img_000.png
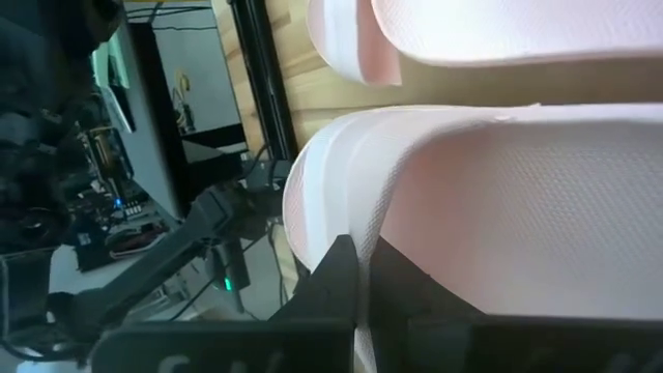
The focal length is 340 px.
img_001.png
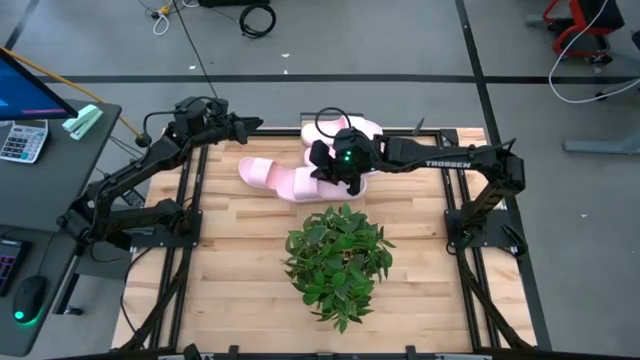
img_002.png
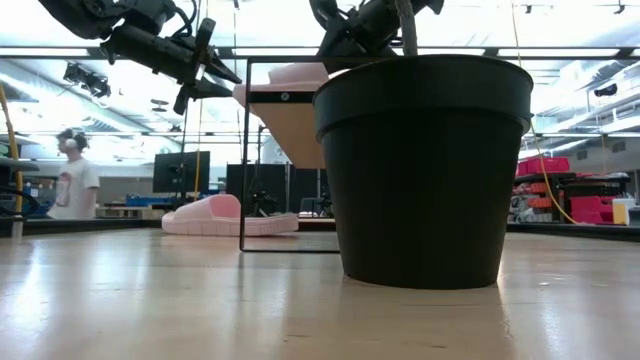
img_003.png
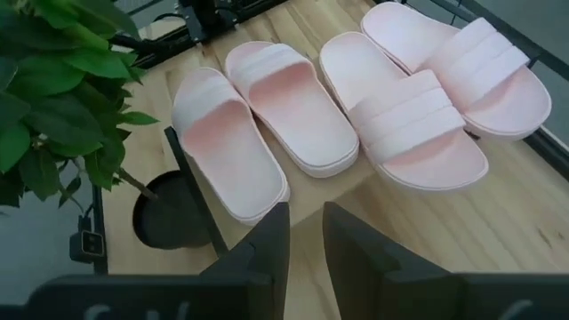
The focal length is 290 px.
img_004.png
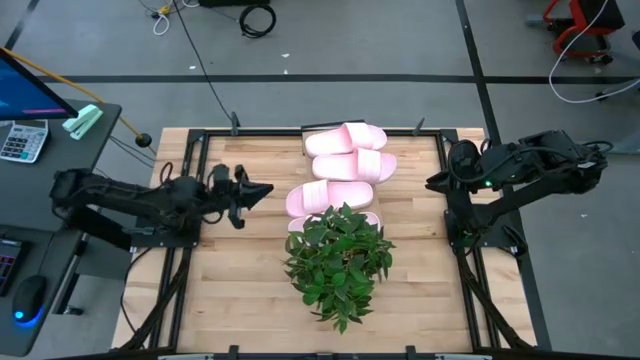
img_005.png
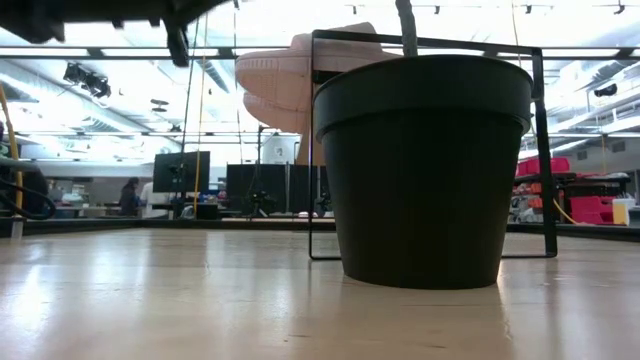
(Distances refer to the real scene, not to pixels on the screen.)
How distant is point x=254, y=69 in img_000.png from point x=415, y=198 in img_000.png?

48.5 cm

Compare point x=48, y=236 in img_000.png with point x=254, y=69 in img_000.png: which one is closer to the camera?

Point x=48, y=236 in img_000.png

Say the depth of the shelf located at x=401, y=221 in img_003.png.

43.3 cm

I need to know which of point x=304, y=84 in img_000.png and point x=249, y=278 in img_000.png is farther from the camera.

Point x=249, y=278 in img_000.png

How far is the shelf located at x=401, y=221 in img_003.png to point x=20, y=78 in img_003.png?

44.7 cm

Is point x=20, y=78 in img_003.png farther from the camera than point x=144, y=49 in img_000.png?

No

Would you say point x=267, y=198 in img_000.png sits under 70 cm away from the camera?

Yes

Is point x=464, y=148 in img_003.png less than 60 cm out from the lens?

Yes

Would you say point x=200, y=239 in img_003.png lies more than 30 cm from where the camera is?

Yes

